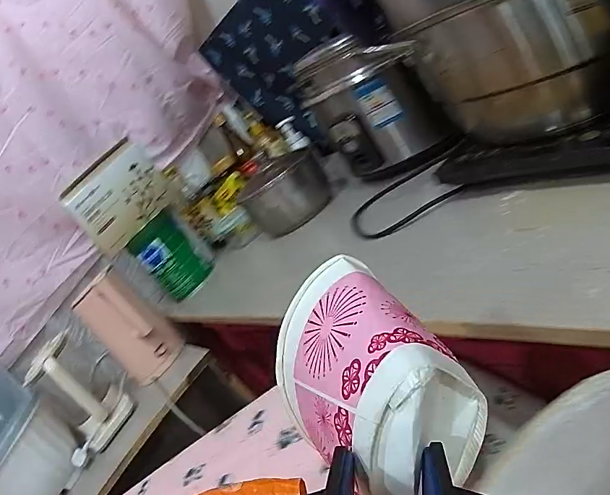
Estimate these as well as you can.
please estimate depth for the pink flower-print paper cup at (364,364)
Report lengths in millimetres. 133 millimetres.
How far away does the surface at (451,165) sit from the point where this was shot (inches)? 20.6 inches.
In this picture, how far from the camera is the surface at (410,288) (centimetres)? 43.5 centimetres.
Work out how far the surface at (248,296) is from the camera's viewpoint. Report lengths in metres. 0.724 metres.
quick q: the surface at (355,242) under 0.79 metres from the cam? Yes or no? Yes.
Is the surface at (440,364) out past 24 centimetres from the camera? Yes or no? No.
